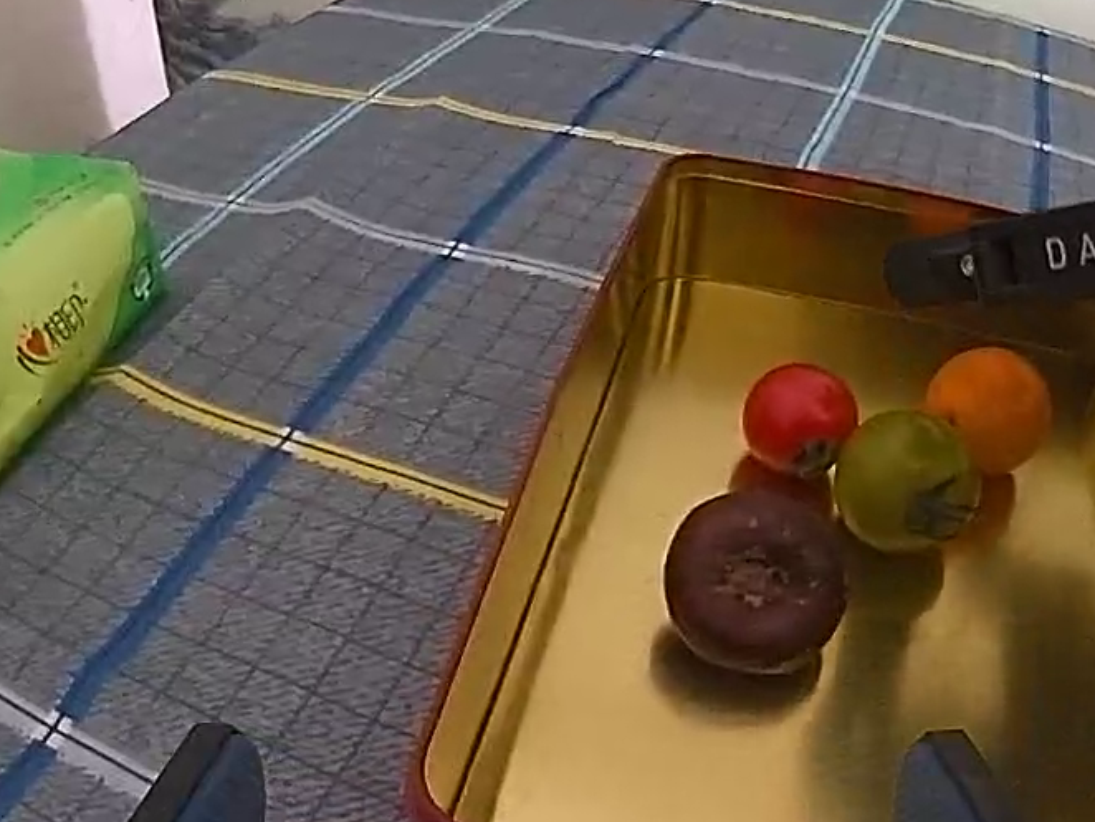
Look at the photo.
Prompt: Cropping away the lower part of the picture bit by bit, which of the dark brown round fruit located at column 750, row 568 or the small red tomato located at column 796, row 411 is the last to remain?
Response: the small red tomato

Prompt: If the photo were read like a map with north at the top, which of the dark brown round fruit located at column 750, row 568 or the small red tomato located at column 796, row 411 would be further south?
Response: the dark brown round fruit

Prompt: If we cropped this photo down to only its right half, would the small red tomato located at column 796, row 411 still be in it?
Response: yes

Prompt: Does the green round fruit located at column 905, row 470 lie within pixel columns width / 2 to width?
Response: yes

